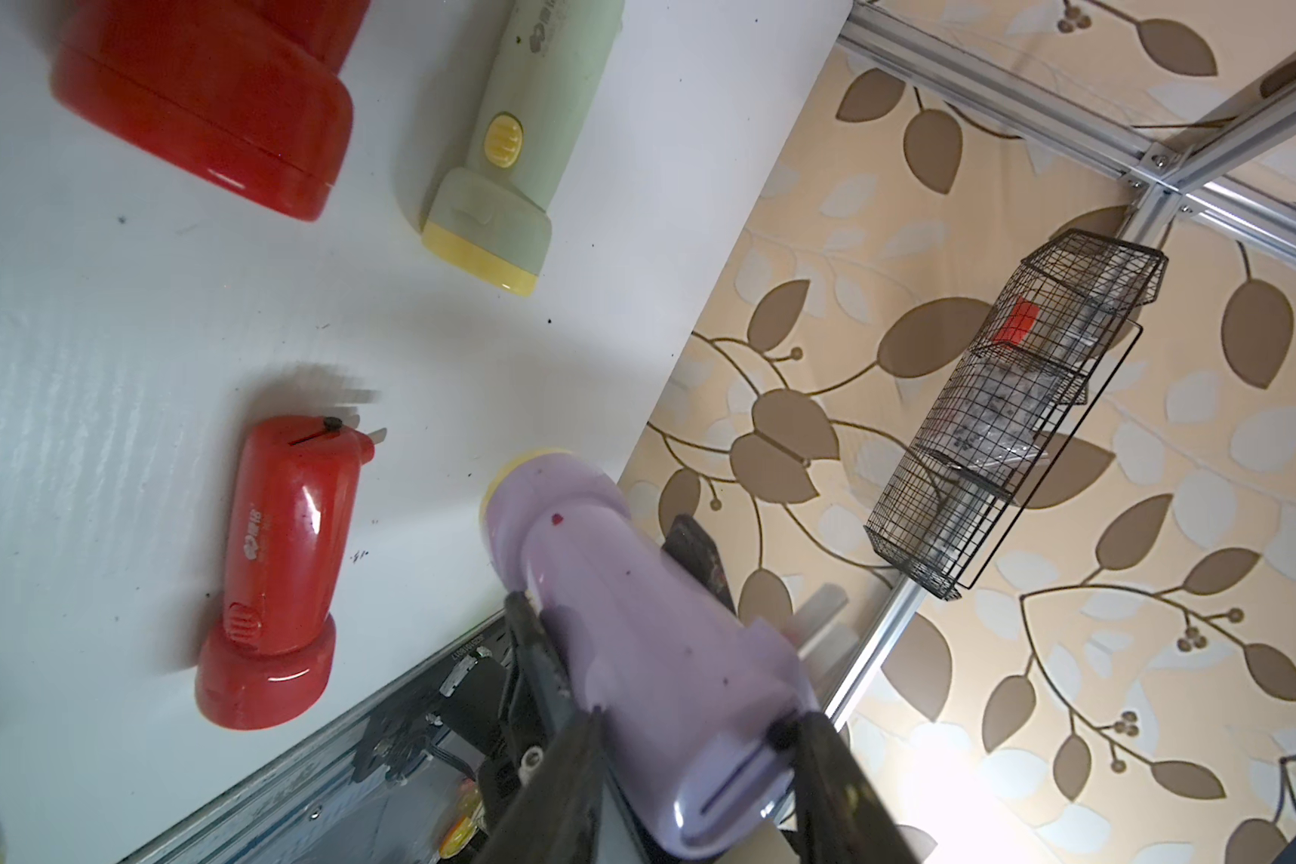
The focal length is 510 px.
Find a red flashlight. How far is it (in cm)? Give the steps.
Position in the image: (266, 655)
Endpoints: (251, 728), (314, 417)
Span in the image = √((314 − 251)² + (728 − 417)²) = 317 px
Real span ≈ 12.3 cm
Depth = focal length × real span / span in the image = 510 × 12.3 / 317 = 19.8 cm
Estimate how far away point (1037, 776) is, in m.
0.676
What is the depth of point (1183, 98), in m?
0.506
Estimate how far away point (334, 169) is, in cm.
12.9
